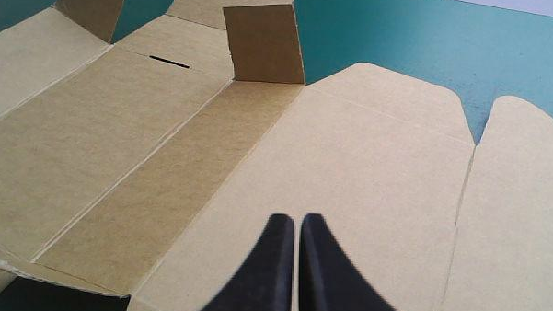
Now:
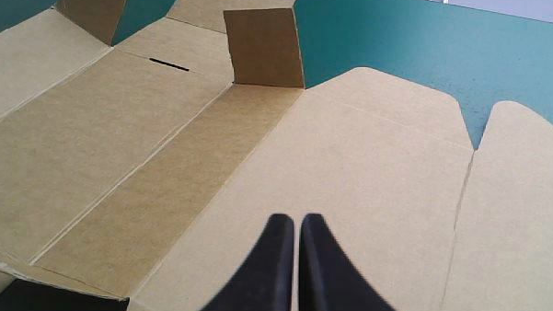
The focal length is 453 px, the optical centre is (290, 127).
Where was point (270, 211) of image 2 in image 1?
[271, 208]
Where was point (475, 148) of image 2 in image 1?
[476, 143]
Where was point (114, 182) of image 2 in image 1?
[115, 180]
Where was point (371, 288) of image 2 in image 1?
on the gripper
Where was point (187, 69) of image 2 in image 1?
[187, 66]
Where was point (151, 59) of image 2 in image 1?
[151, 56]
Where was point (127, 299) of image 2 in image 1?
[128, 296]
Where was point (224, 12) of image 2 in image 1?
[224, 9]
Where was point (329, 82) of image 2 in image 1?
[330, 78]
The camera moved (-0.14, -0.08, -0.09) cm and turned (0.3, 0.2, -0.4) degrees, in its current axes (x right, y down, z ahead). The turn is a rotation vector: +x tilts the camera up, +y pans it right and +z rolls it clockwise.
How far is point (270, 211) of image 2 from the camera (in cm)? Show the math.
Same point in image 1: (271, 208)
Lens distortion: small
Corrected for the turn = (271, 208) rotated by (-0.3, -0.2, 0.4) degrees = (269, 210)
Disparity in x = 269 - 270 = -1 px, too small to triangulate
Depth ≈ 37.5 cm
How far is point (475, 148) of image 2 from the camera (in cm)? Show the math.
Same point in image 1: (476, 143)
Lens distortion: small
Corrected for the turn = (476, 143) rotated by (-0.3, -0.2, 0.4) degrees = (474, 147)
Disparity in x = 474 - 475 = -1 px, too small to triangulate
Depth ≈ 44.6 cm
